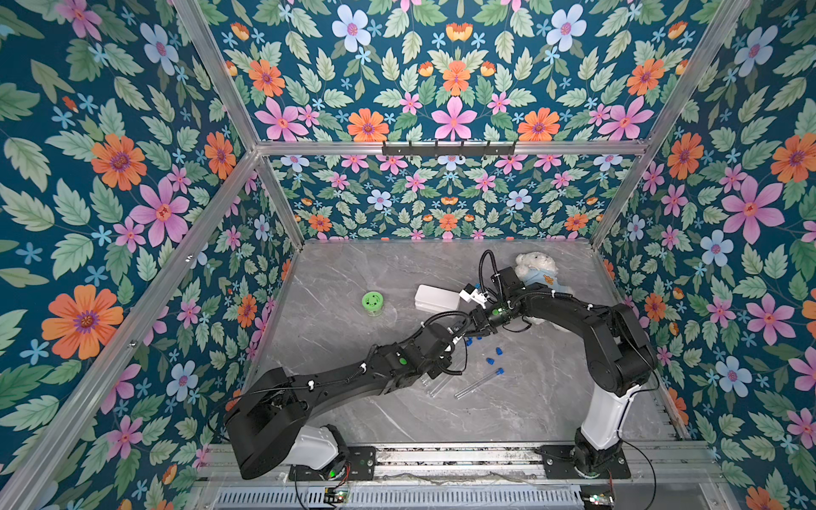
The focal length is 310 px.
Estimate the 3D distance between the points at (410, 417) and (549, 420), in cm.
36.7
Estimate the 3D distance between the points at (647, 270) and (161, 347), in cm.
131.3
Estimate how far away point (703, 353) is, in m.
0.801
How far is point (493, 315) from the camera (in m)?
0.806
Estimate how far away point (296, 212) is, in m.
1.162
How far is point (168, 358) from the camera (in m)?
0.676
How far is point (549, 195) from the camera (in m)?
1.113
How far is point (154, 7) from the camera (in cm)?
63.8
